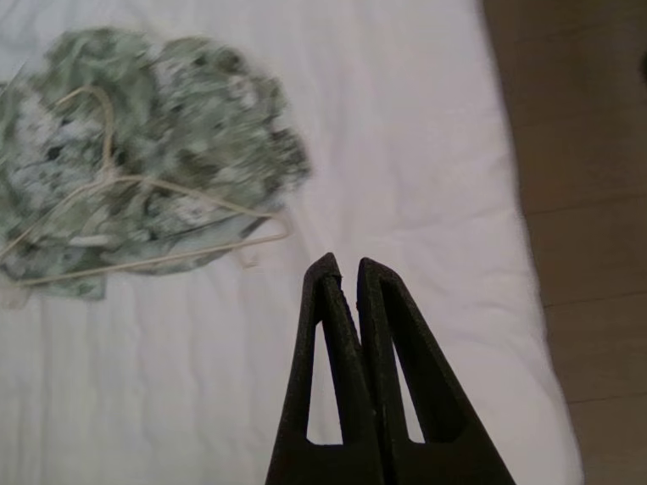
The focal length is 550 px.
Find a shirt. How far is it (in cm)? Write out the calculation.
Position in the image: (148, 134)
Edge pixels: (41, 67), (117, 271)
Size in the image = sqrt((117 - 41)**2 + (271 - 67)**2) = 218 px
True size ~ 25.9 cm
Depth = focal length * true size / size in the image = 550 * 25.9 / 218 = 65.3 cm
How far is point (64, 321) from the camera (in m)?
0.658
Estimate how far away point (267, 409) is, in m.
0.600
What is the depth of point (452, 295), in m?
0.595
